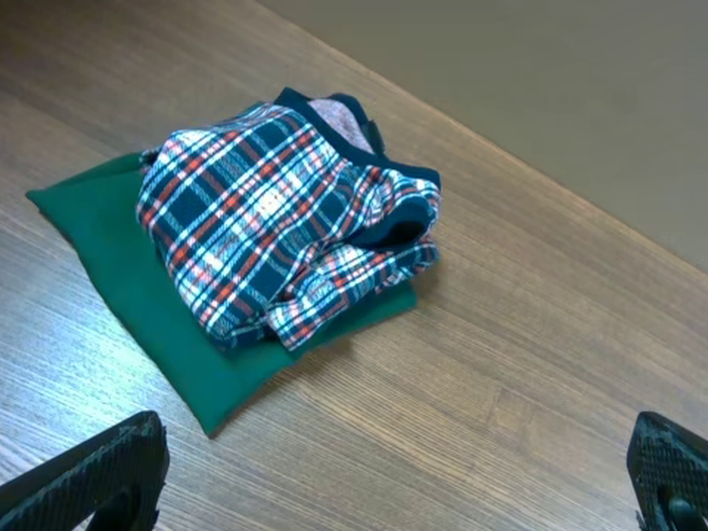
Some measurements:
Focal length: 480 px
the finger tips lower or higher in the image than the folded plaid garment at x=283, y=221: lower
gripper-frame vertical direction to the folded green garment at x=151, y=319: down
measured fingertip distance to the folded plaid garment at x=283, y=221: 0.273 m
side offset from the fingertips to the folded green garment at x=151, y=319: left: 0.188 m
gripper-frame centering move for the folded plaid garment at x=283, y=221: left: 0.085 m; down: 0.052 m
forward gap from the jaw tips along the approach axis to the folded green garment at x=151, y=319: 0.233 m
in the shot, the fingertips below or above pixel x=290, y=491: above
